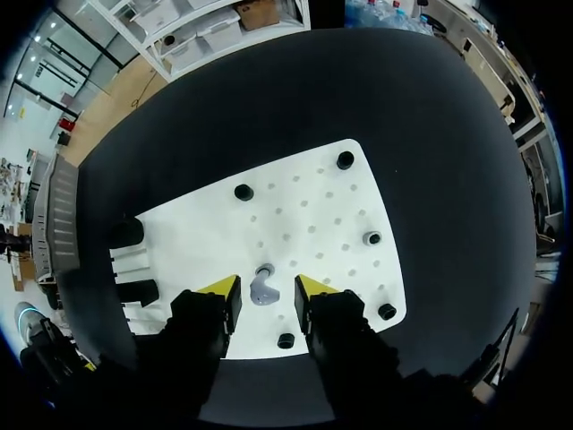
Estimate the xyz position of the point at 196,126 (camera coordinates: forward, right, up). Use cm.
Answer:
(17.1, -8.1, 8.5)

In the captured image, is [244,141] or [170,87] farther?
[170,87]

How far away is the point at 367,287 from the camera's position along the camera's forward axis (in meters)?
0.120

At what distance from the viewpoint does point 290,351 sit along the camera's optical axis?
0.401 ft

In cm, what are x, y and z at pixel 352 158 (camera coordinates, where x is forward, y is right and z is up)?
(12.5, 5.5, 3.7)

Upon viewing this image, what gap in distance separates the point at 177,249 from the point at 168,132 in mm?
132

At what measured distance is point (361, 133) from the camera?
140 millimetres

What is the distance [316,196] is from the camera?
13.6 cm

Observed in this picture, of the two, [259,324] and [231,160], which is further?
[231,160]

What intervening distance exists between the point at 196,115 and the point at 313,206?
15.6 cm

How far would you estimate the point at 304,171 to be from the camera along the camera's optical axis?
0.140 m

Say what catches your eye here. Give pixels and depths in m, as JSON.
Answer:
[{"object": "pale earbud", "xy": [264, 289], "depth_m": 0.105}]

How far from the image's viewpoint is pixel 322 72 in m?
0.156

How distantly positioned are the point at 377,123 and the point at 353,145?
0.040 metres

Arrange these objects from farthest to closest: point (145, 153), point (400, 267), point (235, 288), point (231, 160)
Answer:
point (145, 153)
point (231, 160)
point (400, 267)
point (235, 288)

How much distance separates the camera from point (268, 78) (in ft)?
0.544

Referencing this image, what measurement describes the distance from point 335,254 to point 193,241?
114mm

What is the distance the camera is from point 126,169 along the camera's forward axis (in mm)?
186
